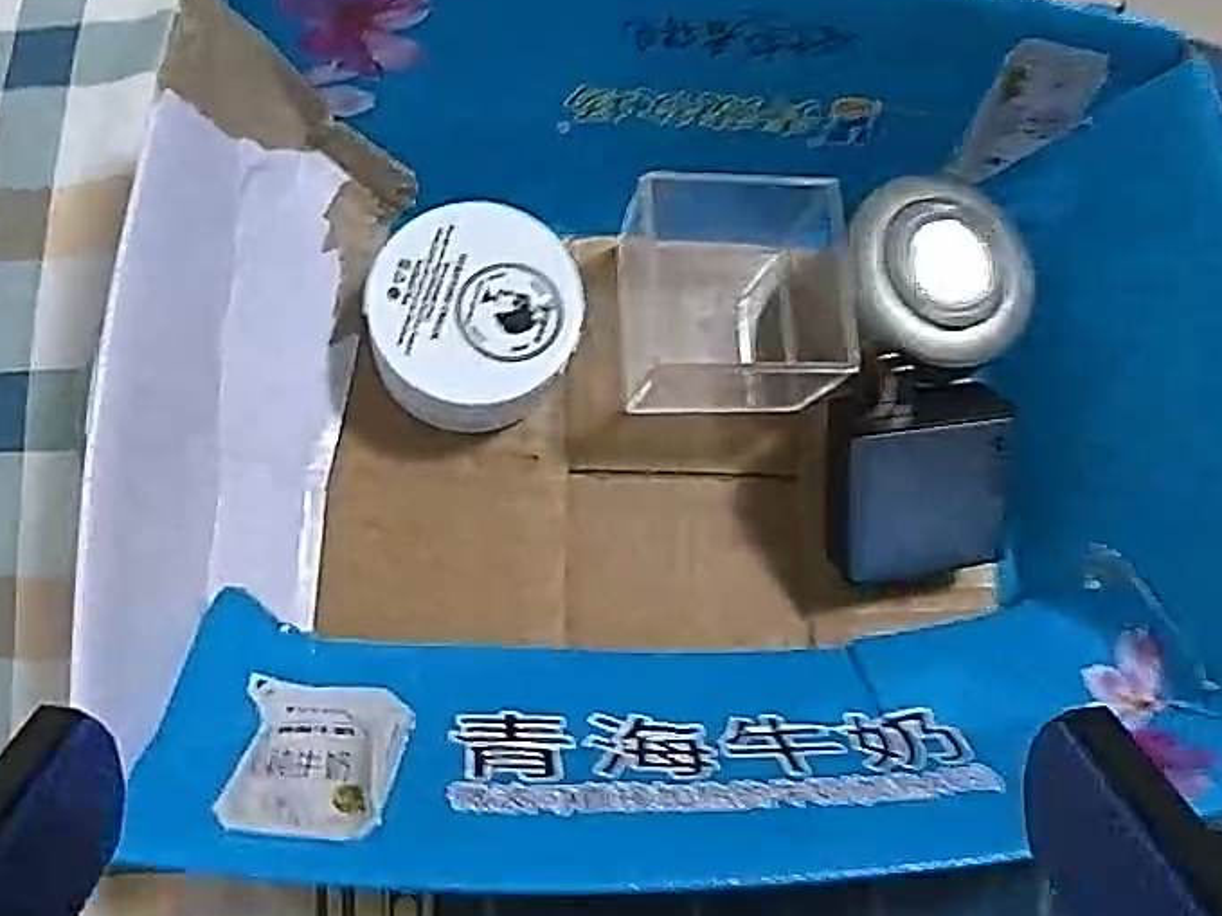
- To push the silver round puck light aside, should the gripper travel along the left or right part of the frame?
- right
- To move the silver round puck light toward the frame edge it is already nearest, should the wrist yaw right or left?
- left
